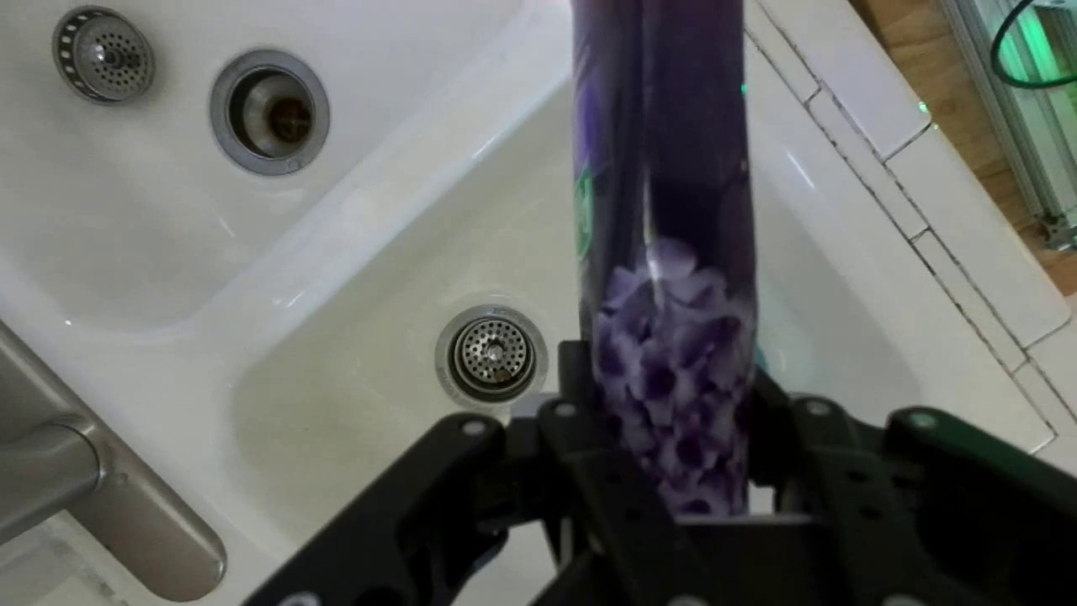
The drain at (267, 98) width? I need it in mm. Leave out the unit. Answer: 112
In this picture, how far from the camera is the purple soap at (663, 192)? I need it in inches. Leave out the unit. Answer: 4.9
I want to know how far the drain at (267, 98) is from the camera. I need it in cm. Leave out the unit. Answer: 58.7
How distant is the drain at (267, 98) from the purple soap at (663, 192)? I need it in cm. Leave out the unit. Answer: 57.2
